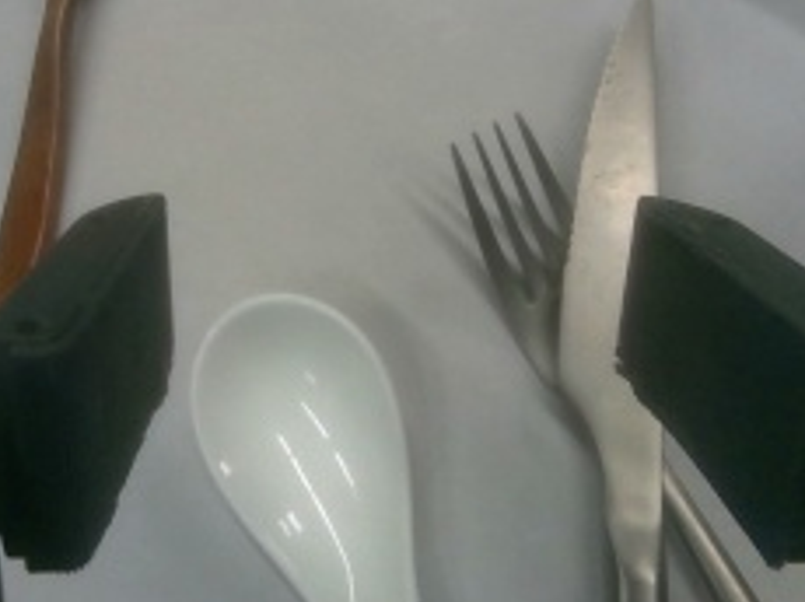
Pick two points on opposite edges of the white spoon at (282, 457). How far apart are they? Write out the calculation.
True size ≈ 4.0 cm
Opposite edges: (208, 463), (403, 448)
Size in the image = √((403 - 208)² + (463 - 448)²) = 196 px
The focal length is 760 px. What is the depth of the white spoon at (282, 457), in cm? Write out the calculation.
Depth = focal length · true size / size in the image = 760 · 4.0 / 196 = 15.5 cm
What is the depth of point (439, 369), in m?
0.171
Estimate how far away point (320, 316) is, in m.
0.160
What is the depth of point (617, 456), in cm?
15.0
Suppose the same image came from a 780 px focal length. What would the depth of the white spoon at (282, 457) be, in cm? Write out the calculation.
Depth = focal length · true size / size in the image = 780 · 4.0 / 196 = 15.9 cm
